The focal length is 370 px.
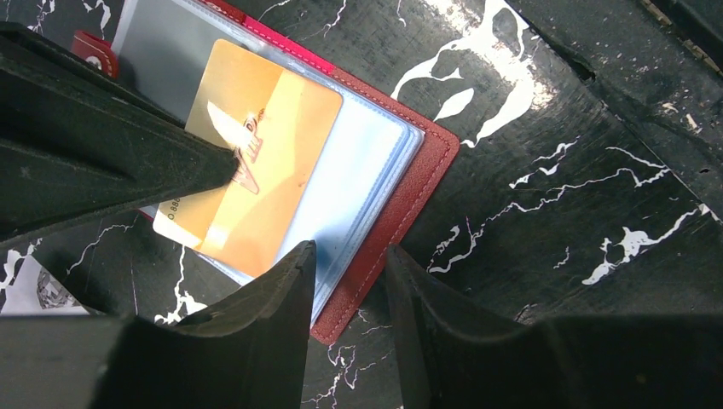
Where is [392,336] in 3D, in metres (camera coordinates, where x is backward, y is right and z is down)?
(-0.159, 0.016, 0.056)

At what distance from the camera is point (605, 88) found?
0.132 metres

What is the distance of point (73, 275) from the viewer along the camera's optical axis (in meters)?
0.207

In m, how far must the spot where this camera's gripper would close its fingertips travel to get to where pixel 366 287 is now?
0.019

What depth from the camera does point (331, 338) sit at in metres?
0.166

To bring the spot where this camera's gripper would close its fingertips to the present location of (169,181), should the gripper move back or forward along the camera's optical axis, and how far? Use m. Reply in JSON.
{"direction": "back", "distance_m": 0.021}

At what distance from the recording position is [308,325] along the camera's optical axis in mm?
129

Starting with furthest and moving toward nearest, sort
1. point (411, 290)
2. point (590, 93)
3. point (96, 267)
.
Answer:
point (96, 267) > point (590, 93) > point (411, 290)

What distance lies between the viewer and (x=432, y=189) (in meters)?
0.143

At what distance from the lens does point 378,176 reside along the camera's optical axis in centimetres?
14.4

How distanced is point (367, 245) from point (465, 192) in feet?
0.147

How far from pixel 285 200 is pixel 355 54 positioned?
0.065 meters

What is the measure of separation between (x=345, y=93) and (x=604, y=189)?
0.099 m

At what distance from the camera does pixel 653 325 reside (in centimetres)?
3.3

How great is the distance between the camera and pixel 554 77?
12.6 centimetres

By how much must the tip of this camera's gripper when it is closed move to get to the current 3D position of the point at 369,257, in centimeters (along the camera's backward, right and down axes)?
(-0.5, 0.9, 0.3)

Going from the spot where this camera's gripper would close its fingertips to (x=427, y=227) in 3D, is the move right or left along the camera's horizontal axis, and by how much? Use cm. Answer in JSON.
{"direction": "right", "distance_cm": 3.1}

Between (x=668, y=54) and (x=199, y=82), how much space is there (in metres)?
0.184

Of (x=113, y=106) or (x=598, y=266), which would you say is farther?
(x=598, y=266)

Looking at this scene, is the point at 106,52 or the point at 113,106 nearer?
the point at 113,106

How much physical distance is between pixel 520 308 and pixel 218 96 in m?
0.146

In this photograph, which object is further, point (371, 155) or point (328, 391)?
point (328, 391)

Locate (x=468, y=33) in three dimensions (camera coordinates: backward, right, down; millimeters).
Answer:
(-132, 41, -63)

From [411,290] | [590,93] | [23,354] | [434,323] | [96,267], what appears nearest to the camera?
[23,354]

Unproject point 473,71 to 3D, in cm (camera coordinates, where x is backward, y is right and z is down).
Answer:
(-13.3, 4.3, -5.0)

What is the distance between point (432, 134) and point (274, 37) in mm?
77

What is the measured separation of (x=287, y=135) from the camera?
0.147 meters
